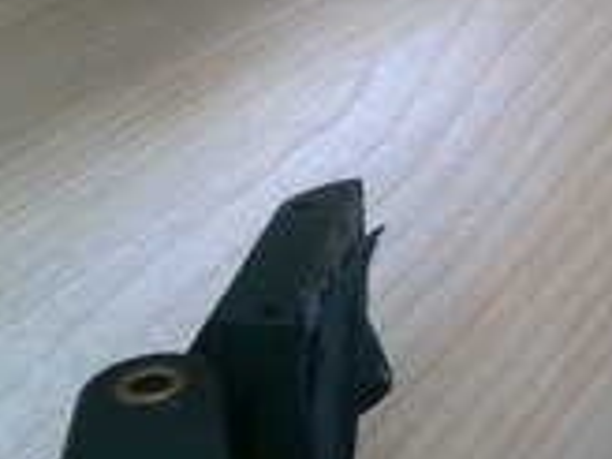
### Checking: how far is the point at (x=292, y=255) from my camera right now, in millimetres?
About 86 mm.

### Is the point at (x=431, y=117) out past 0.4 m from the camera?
No.

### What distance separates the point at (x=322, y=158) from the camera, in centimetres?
About 16.1 cm.

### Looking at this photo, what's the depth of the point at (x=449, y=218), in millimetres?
About 160 mm.

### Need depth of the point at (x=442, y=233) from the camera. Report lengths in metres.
About 0.158 m.

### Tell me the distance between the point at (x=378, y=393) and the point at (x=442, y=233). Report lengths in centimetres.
About 3.5 cm.

